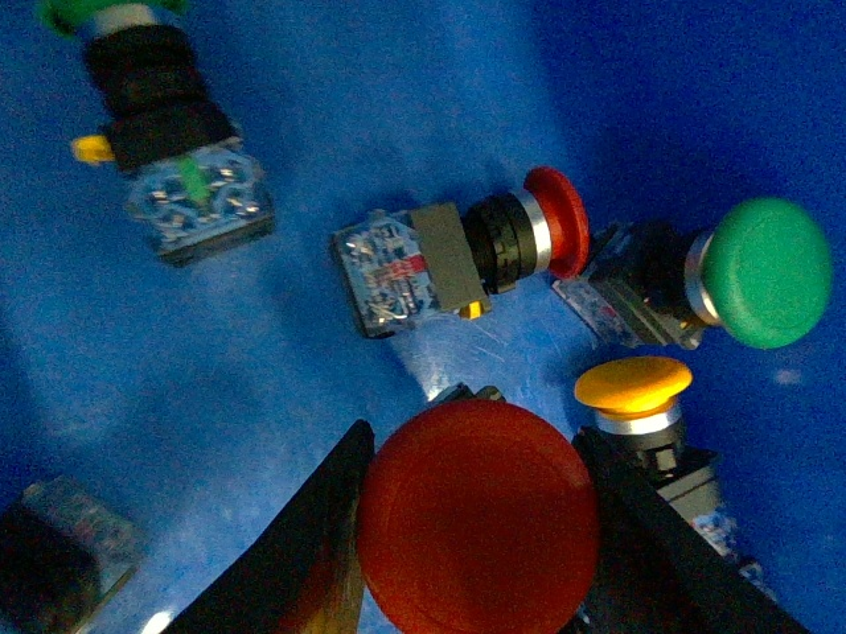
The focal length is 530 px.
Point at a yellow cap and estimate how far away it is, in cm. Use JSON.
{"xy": [632, 388], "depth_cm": 16.8}
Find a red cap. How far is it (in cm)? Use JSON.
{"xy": [480, 525], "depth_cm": 7.9}
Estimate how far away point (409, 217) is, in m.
0.151
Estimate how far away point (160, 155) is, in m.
0.133
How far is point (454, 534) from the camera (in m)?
0.079
